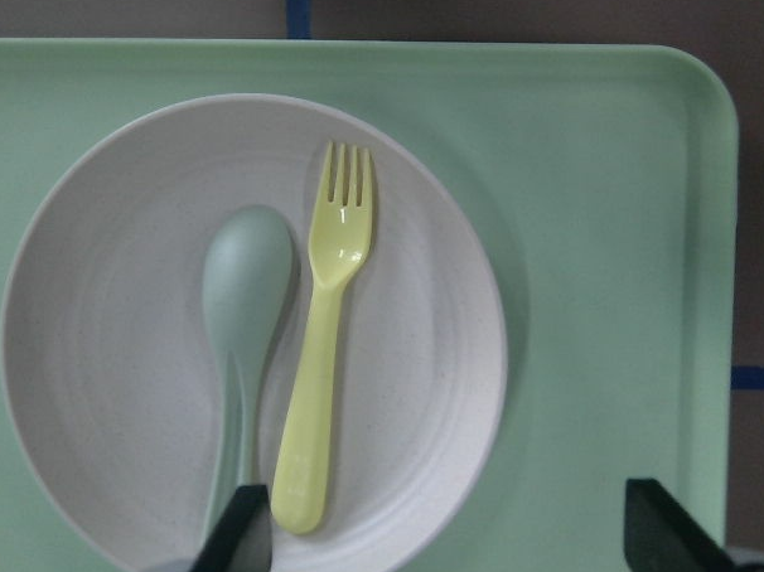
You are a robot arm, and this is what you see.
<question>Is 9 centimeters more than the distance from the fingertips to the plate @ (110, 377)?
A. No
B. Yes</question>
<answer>A</answer>
